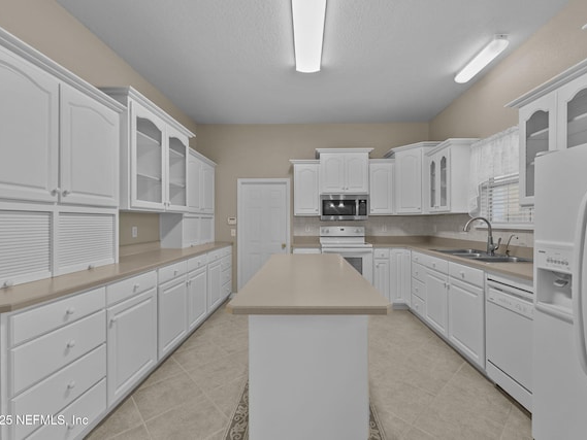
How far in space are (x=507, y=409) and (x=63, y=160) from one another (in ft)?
11.1

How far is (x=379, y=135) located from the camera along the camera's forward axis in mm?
4786

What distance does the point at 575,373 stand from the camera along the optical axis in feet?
4.15

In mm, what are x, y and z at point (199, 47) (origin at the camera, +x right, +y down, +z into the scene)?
(-904, -1671, 2744)

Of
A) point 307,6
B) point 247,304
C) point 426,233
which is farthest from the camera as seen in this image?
point 426,233

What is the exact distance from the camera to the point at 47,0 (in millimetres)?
2154

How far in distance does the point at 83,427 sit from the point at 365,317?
1.74 meters

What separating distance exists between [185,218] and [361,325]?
3.03 m

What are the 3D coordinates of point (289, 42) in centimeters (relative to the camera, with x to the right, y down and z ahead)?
(-3, -169, 266)

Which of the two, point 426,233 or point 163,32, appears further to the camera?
point 426,233

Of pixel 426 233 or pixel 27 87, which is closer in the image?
pixel 27 87

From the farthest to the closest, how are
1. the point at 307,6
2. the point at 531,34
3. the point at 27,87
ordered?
the point at 531,34 > the point at 307,6 > the point at 27,87

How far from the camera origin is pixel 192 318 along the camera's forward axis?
318 cm

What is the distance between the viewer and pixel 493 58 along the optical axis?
264cm

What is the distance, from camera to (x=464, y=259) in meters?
2.56

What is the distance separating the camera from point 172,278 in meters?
2.72

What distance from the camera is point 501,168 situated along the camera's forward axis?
8.96 ft

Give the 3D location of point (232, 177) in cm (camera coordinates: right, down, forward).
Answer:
(-105, -74, 490)

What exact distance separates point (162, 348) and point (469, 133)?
423 centimetres

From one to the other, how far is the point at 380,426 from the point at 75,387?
1813mm

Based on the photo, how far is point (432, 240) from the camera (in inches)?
175

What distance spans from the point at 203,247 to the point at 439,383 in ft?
10.1

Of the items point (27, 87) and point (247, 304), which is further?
point (27, 87)
